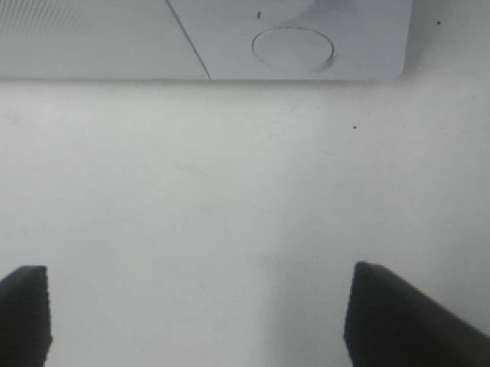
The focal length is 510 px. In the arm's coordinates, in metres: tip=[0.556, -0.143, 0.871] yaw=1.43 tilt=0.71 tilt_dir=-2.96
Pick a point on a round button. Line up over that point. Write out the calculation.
Round button: pixel (292, 47)
Going straight down, the gripper lands at: (261, 315)
Gap right in the image ≈ 0.022 m
Gap up in the image ≈ 0.114 m
Image right, in the arm's axes = (cos(yaw), sin(yaw)) = (cos(1.43), sin(1.43)) = (0.140, 0.990)
Image up, in the arm's axes = (-sin(yaw), cos(yaw)) = (-0.990, 0.140)
Move = gap right * image right + gap up * image up = 0.022 * (0.140, 0.990) + 0.114 * (-0.990, 0.140) = (-0.110, 0.038) m
Goal = tip + move = (0.556, -0.143) + (-0.110, 0.038) = (0.446, -0.105) m
Distance to move = sqrt((-0.110)^2 + 0.038^2) = 0.116 m
Lined up before the move (within 0.02 m)? 0.116 >= 0.02, so no
